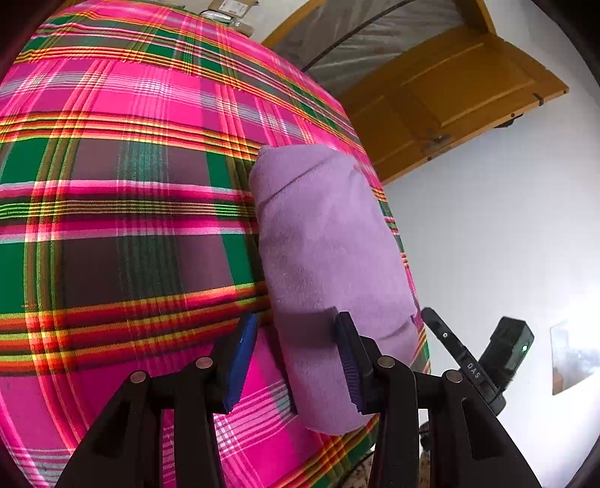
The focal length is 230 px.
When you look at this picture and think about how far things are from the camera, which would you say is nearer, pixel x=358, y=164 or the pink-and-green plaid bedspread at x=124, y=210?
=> pink-and-green plaid bedspread at x=124, y=210
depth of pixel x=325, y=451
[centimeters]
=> 14.1
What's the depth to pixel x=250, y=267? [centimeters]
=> 16.4
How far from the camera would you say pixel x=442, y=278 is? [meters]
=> 1.058
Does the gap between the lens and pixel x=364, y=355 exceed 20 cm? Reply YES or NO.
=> NO.
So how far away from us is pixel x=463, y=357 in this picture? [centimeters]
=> 19.1
